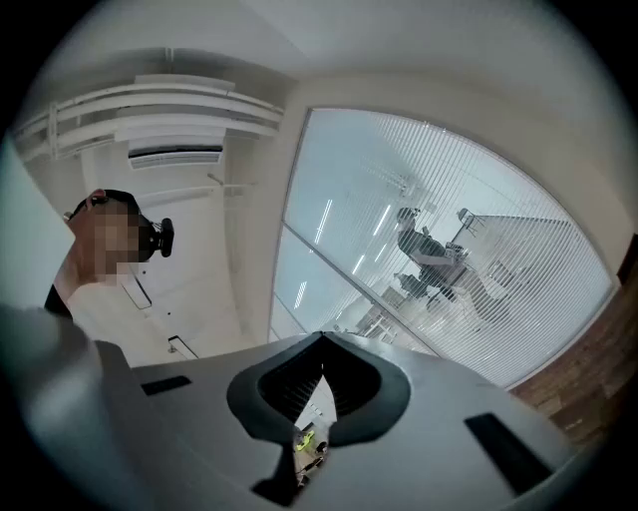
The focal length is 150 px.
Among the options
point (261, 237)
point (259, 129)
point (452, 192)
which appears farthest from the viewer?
point (261, 237)

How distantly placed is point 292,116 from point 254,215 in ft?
3.75

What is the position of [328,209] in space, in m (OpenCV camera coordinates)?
(0.043, -0.315, 1.020)

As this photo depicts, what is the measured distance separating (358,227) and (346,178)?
0.31 meters

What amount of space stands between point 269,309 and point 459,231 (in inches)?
88.48

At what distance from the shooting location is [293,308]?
1652 millimetres

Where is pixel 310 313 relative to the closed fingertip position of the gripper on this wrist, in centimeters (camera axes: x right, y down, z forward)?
(-11.2, 54.5, 134.8)

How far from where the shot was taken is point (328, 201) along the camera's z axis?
3.286ft

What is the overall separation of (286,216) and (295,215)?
0.437 feet

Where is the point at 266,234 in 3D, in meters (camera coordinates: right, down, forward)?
(-0.615, -0.226, 1.601)

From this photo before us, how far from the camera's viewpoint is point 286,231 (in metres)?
1.38

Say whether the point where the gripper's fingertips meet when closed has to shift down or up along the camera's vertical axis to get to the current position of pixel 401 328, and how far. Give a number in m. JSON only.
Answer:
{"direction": "down", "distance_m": 0.419}

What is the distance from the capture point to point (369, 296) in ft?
3.14

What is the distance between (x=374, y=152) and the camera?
70.8 centimetres

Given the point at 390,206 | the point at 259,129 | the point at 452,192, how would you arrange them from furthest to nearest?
1. the point at 259,129
2. the point at 390,206
3. the point at 452,192

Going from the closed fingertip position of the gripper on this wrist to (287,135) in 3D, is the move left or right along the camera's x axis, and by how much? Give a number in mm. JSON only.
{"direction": "left", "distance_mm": 284}

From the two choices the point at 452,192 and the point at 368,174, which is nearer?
the point at 452,192

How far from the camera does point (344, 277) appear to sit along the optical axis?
1044 millimetres

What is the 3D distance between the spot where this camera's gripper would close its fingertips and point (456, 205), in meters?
0.81

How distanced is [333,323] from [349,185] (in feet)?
3.65

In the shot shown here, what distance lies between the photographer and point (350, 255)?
0.99 meters

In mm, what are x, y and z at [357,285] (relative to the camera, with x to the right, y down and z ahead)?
(238, 213, 993)

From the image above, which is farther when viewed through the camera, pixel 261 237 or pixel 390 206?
pixel 261 237

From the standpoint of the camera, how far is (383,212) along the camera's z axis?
78.5 cm

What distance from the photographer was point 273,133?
44.59 inches

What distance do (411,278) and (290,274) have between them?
1.11 metres
